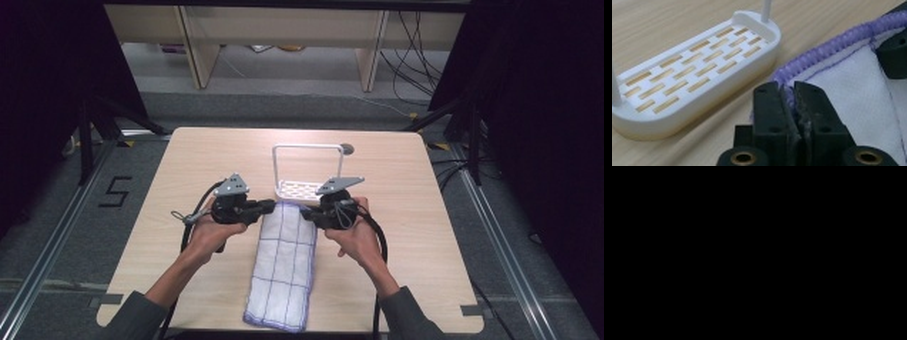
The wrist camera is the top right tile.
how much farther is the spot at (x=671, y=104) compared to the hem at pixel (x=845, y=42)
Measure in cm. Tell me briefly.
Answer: by 10.0 cm
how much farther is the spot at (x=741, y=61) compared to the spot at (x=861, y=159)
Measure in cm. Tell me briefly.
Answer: by 19.2 cm
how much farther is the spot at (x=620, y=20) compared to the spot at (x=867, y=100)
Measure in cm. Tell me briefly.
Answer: by 18.9 cm
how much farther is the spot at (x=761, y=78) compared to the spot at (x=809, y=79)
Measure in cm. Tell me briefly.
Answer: by 16.4 cm
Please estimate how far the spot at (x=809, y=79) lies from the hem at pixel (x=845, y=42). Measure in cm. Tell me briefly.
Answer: About 2.1 cm.
